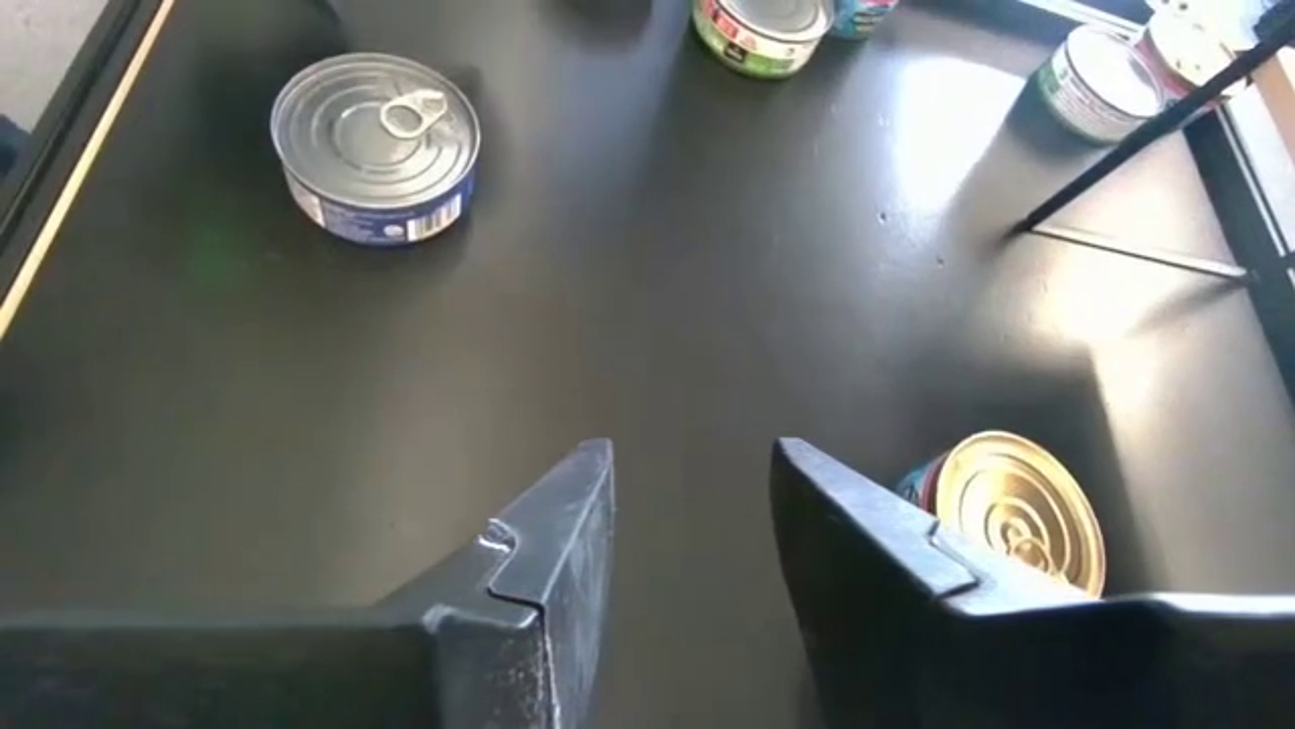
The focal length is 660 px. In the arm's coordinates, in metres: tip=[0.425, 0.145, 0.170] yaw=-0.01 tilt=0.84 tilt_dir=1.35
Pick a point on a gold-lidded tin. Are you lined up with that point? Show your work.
Gold-lidded tin: at (1014, 505)
Where the gripper would land if it went straight down: (571, 602)
Error right in the picture ≈ 0.195 m
Error up in the picture ≈ 0.042 m
Picture right, in the arm's axes = (cos(yaw), sin(yaw)) = (cos(-0.01), sin(-0.01)) = (1.000, -0.010)
Picture up, in the arm's axes = (-sin(yaw), cos(yaw)) = (0.010, 1.000)
Move = error right · picture right + error up · picture up = 0.195 · (1.000, -0.010) + 0.042 · (0.010, 1.000) = (0.195, 0.040) m
Target = tip + move = (0.425, 0.145) + (0.195, 0.040) = (0.620, 0.185) m
Distance to move = √(0.195² + 0.040²) = 0.199 m
Lined up (within 0.02 m)? 0.199 ≥ 0.02, so no
